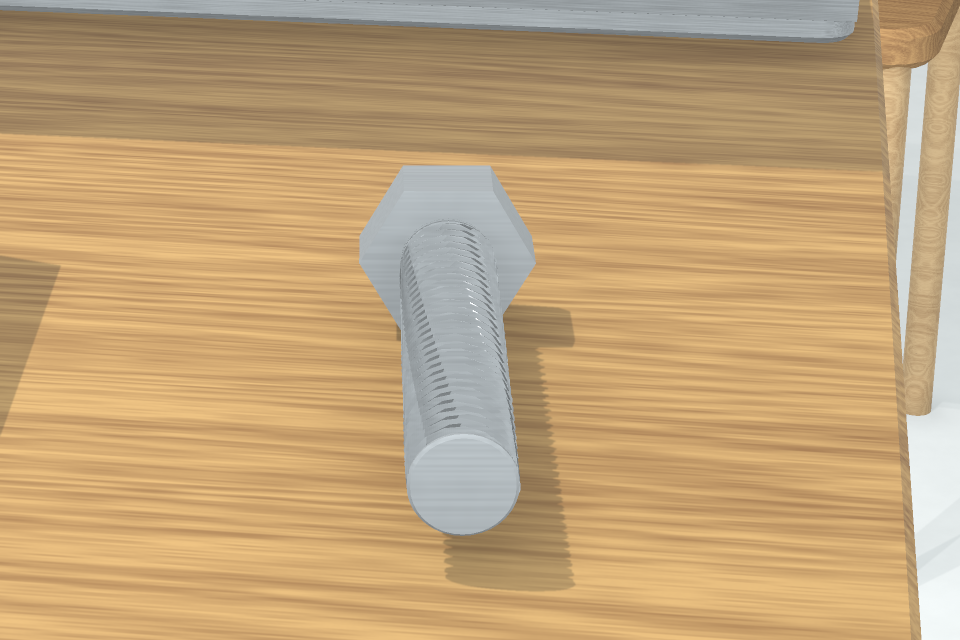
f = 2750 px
Operator: So how far away from us is point (521, 26) in this picture? Answer in a sentence.
Robot: It's roughly 30.0 inches from the lens.
Operator: Give me the depth of the bolt located at (452, 336). Tell me briefly.
Robot: 19.7 inches, roughly.
Operator: So how far away from us is point (471, 376) in this picture? Tell me briefly.
Robot: Roughly 19.1 inches from the viewpoint.
Operator: Taking depth into account, what's the distance between point (521, 26) and the bolt located at (452, 336)? Tell me briefly.
Robot: Approximately 10.9 inches.
Operator: From the camera's point of view, is point (467, 247) or point (682, 28) farther away? Answer in a sentence.
Robot: I think point (682, 28).
Operator: Measure the straight-line distance from point (682, 28) to point (149, 416). Tell me briefly.
Robot: About 11.0 inches.
